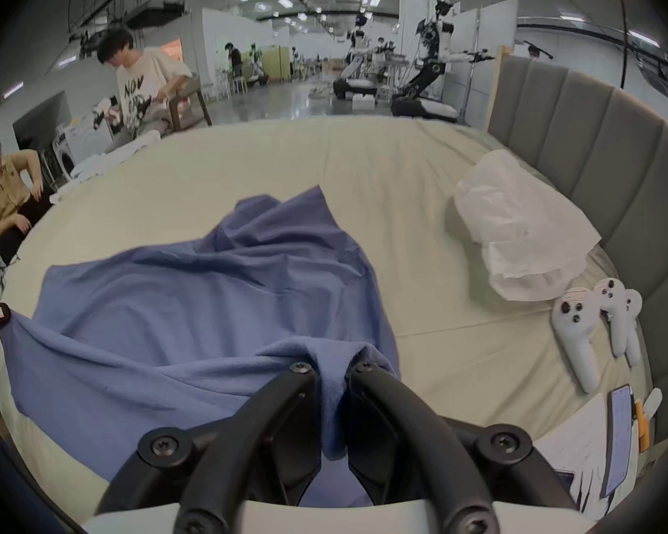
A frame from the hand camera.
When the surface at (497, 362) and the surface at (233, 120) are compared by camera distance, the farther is the surface at (233, 120).
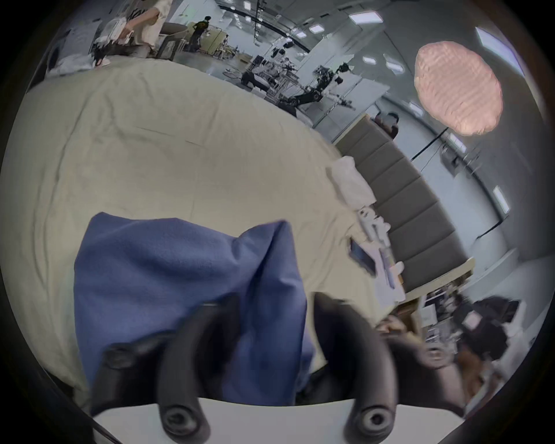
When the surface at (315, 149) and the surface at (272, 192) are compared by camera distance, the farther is the surface at (315, 149).
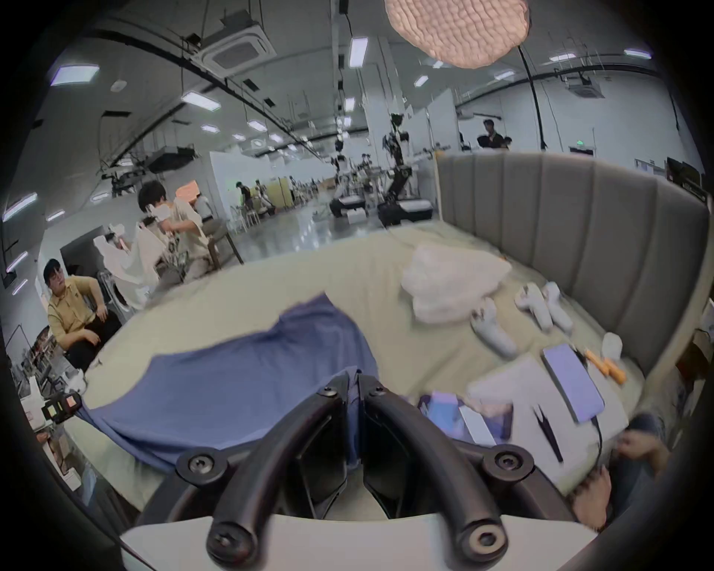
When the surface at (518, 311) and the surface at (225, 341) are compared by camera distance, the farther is the surface at (225, 341).
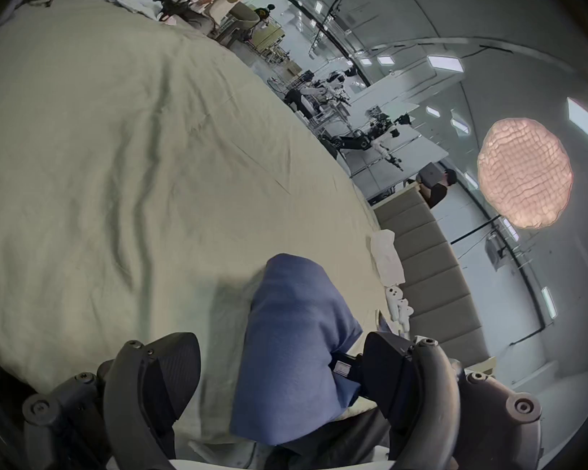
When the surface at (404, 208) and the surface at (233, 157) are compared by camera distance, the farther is the surface at (404, 208).
